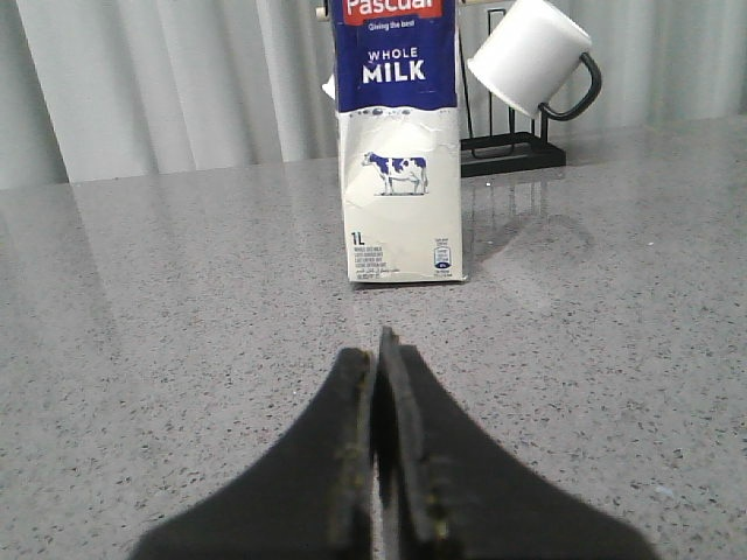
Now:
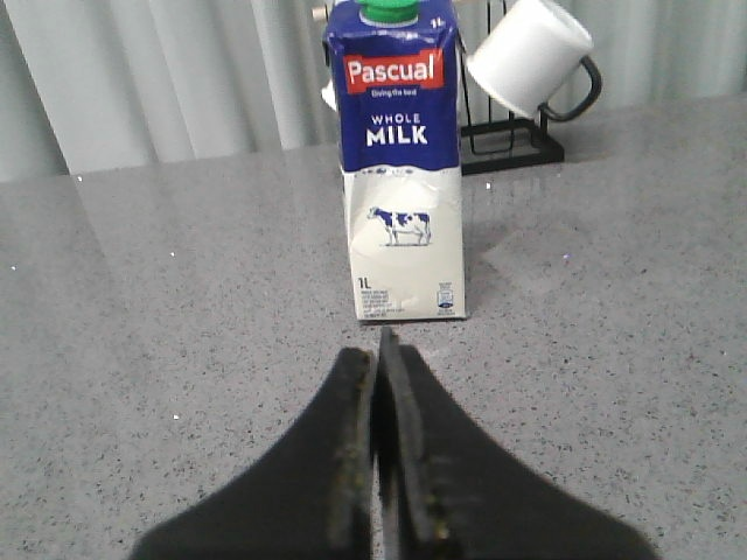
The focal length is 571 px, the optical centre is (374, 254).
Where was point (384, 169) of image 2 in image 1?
[380, 110]
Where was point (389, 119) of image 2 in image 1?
[386, 55]
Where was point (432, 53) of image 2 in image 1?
out of view
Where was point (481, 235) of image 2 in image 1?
[481, 220]
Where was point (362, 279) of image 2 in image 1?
[355, 234]
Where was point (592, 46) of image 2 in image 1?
[591, 44]
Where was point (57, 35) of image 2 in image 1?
[68, 42]
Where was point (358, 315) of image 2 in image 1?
[351, 277]
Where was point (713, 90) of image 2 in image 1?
[712, 115]
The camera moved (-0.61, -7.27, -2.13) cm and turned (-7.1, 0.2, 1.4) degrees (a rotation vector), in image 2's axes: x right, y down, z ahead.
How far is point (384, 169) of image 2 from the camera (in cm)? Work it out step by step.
In image 1: (380, 110)
Lens distortion: small
With the camera's turn undone = (380, 110) rotated by (7.1, -0.2, -1.4) degrees = (374, 32)
Shift in y = 32 - 169 = -137 px
Pixels from centre = 32 - 254 = -222 px
Depth = (focal length * move down - pixels from centre * move ahead) / shift = (571 * (-7.27) - (-222) * (-2.13)) / (-137) = (-4151.17 - 472.86) / (-137) = -4624.03 / (-137) = 33.8 cm
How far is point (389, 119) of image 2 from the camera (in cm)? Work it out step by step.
In image 1: (386, 55)
Lens distortion: small
With the camera's turn undone = (386, 55) rotated by (7.1, -0.2, -1.4) degrees = (379, -29)
Shift in y = -29 - 119 = -148 px
Pixels from centre = -29 - 254 = -283 px
Depth = (focal length * move down - pixels from centre * move ahead) / shift = (571 * (-7.27) - (-283) * (-2.13)) / (-148) = (-4151.17 - 602.79) / (-148) = -4753.96 / (-148) = 32.1 cm
